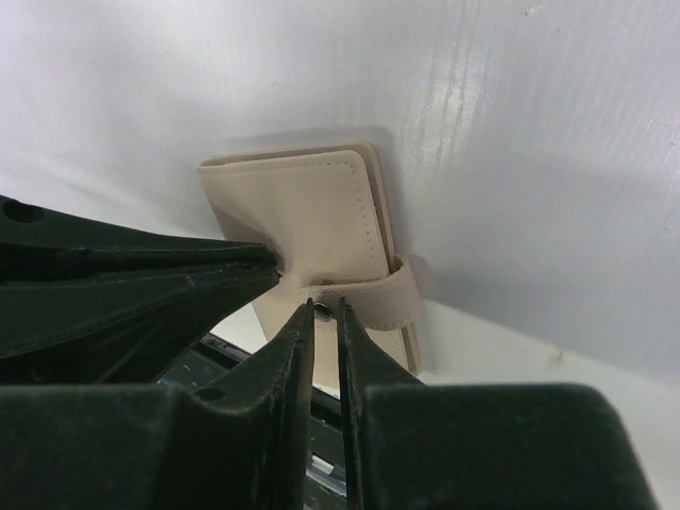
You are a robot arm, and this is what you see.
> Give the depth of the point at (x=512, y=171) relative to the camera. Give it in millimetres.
~115 mm
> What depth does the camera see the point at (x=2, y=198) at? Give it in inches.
~4.6 in
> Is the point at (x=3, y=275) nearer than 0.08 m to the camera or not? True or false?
false
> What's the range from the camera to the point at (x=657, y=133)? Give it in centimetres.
~9.4 cm
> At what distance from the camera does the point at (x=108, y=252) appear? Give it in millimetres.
~128 mm
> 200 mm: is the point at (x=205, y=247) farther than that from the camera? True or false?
false
